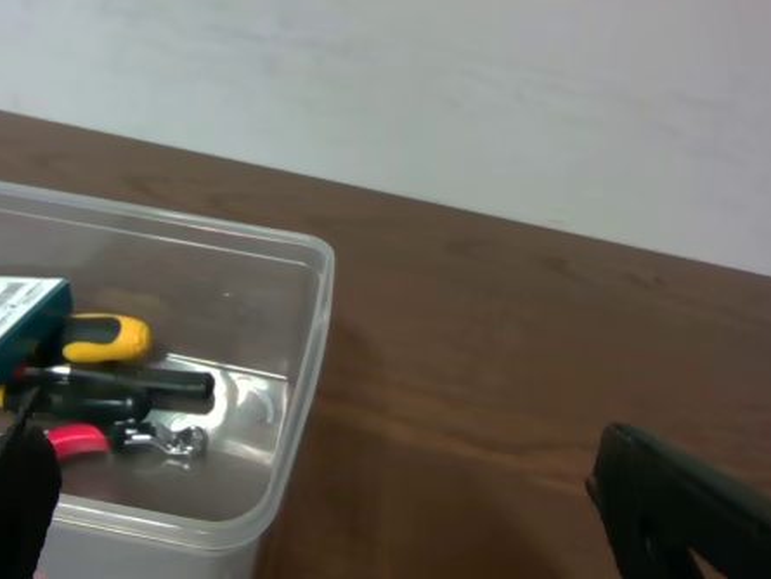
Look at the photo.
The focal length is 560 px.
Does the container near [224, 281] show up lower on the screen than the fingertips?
No.
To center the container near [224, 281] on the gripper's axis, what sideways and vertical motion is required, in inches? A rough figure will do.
It's 2 in left and 3 in down.
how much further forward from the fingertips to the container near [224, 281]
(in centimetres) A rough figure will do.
22 cm.
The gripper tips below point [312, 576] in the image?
No.
